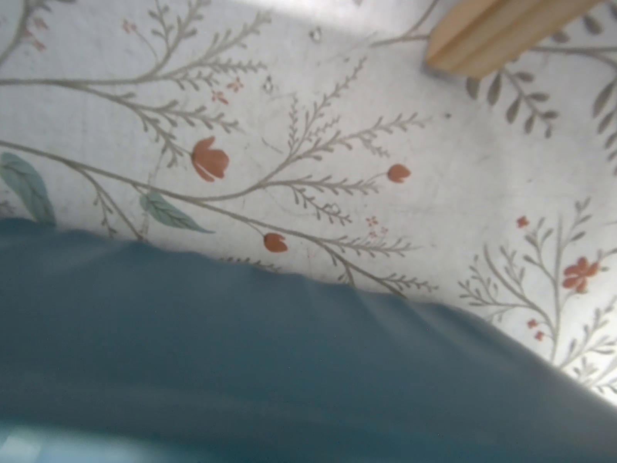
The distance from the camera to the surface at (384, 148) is 8.5 cm.
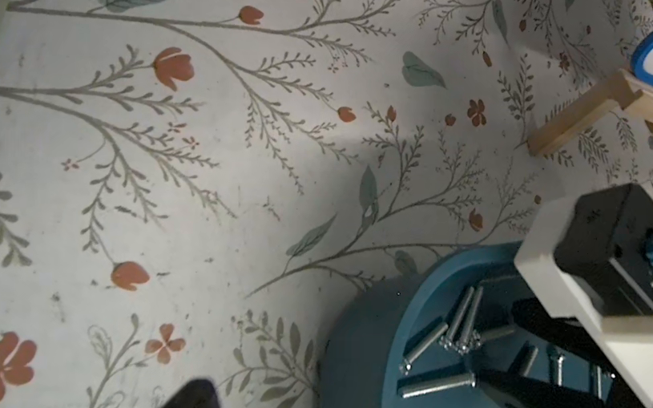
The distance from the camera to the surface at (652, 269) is 16.2 cm.
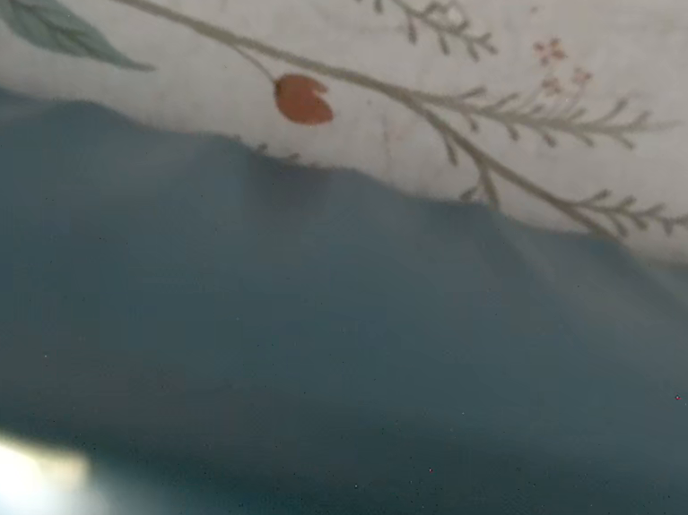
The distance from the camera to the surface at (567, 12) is 7.6 cm.
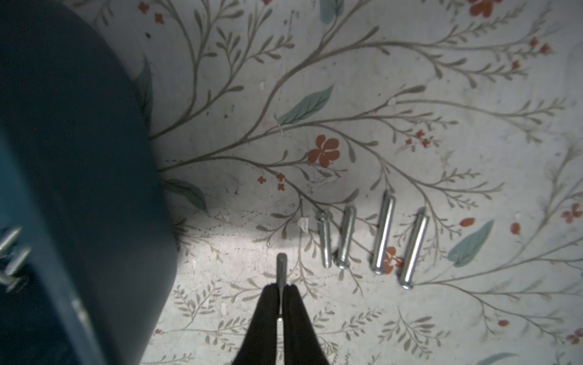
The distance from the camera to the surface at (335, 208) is 11.4 cm.
